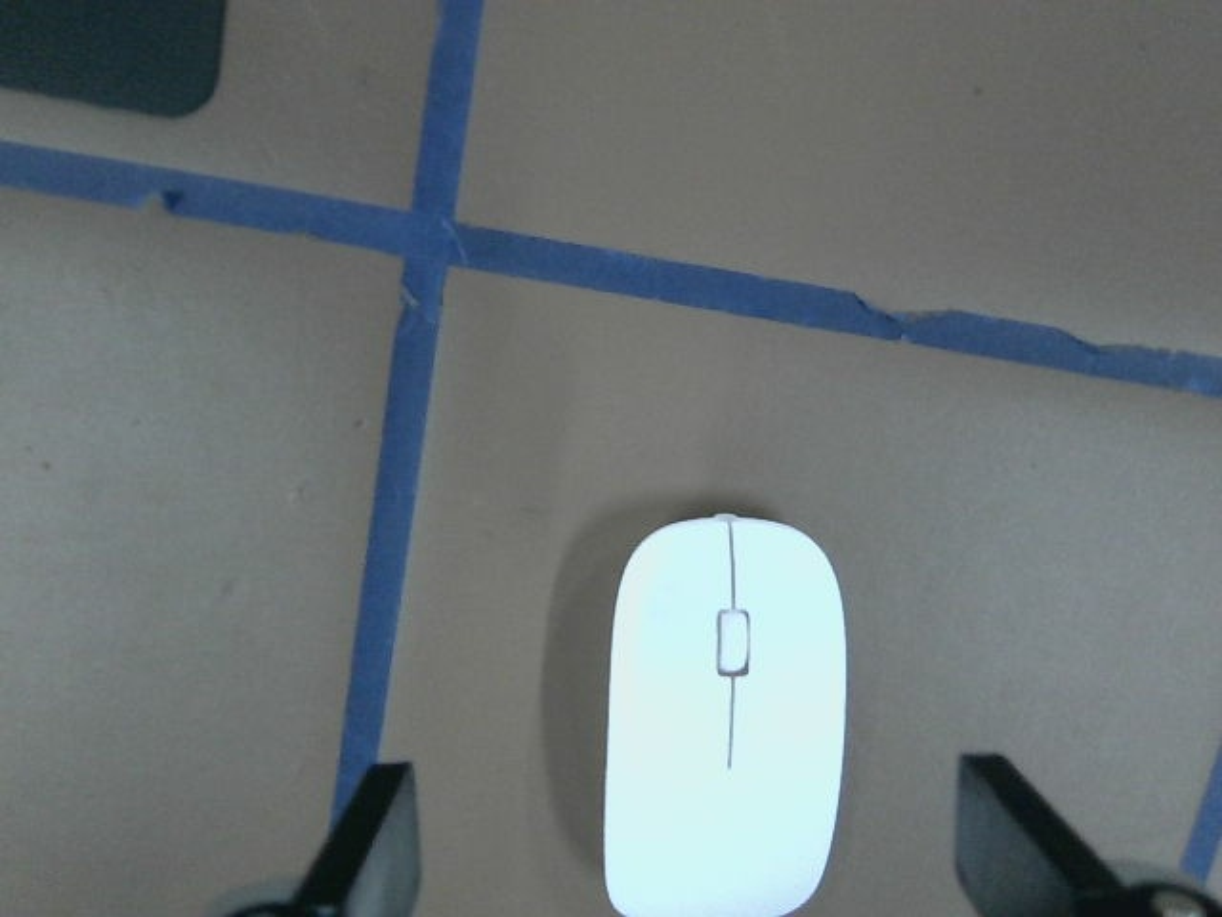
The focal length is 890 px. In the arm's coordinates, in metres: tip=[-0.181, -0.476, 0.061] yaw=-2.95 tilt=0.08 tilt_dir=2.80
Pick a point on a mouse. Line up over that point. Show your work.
Mouse: at (728, 631)
Where the gripper would land: (650, 671)
Offset right in the image ≈ 0.019 m
Offset up in the image ≈ 0.009 m
Image right, in the arm's axes = (cos(yaw), sin(yaw)) = (cos(-2.95), sin(-2.95)) = (-0.982, -0.190)
Image up, in the arm's axes = (-sin(yaw), cos(yaw)) = (0.190, -0.982)
Move = offset right × image right + offset up × image up = 0.019 × (-0.982, -0.190) + 0.009 × (0.190, -0.982) = (-0.017, -0.012) m
New position = tip + move = (-0.181, -0.476) + (-0.017, -0.012) = (-0.198, -0.488) m
Distance to move = √((-0.017)² + (-0.012)²) = 0.021 m
Lined up before the move (within 0.02 m)? 0.021 ≥ 0.02, so no
